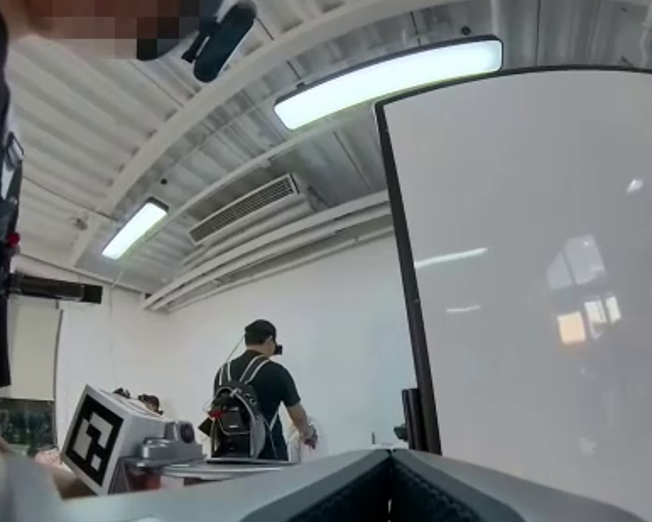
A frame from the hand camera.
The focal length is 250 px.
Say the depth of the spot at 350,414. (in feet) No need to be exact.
Approx. 7 ft.
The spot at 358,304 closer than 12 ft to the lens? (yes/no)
Yes.
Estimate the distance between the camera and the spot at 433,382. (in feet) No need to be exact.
Approx. 1 ft.
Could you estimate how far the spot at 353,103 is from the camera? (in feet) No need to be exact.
Approx. 4 ft.
